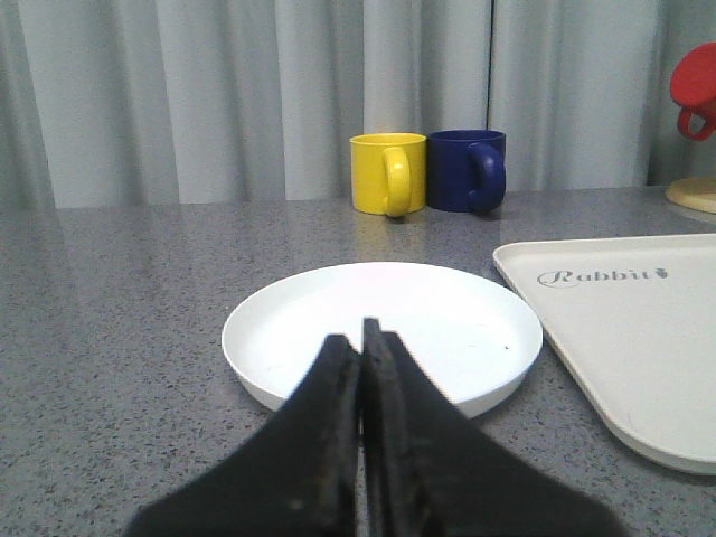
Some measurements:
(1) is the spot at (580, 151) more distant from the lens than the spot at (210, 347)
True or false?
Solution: true
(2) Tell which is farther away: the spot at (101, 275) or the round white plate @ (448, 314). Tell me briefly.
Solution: Farther: the spot at (101, 275)
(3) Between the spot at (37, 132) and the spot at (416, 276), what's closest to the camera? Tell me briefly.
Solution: The spot at (416, 276).
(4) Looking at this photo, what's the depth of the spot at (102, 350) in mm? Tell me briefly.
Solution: Its depth is about 349mm.
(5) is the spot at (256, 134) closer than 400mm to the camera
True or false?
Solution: false
